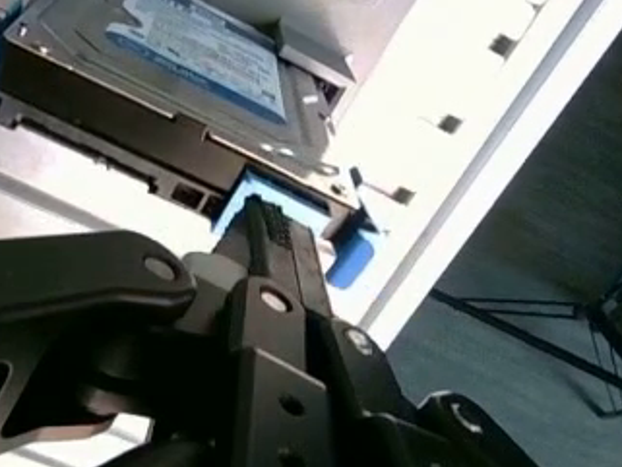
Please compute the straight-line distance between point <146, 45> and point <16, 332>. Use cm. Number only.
15.3
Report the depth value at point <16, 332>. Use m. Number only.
0.088
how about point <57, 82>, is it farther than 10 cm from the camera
Yes
